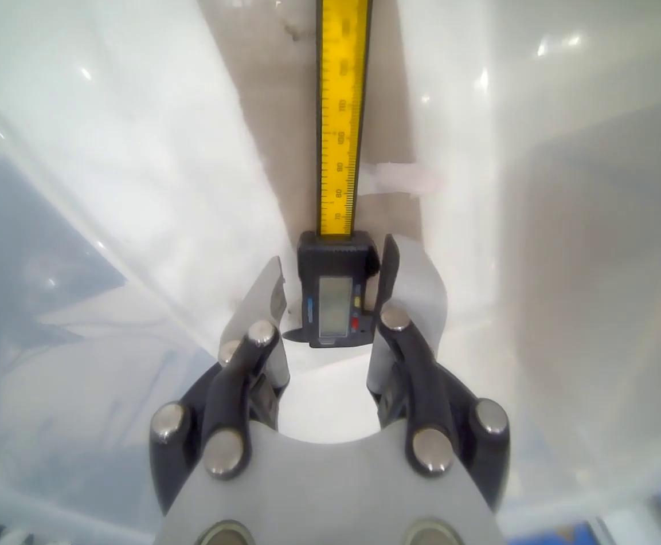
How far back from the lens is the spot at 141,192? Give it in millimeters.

112

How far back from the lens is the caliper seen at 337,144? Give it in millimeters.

93

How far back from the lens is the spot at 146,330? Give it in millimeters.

159

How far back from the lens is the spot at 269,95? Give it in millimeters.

92

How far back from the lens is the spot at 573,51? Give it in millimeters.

84

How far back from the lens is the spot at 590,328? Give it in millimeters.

161

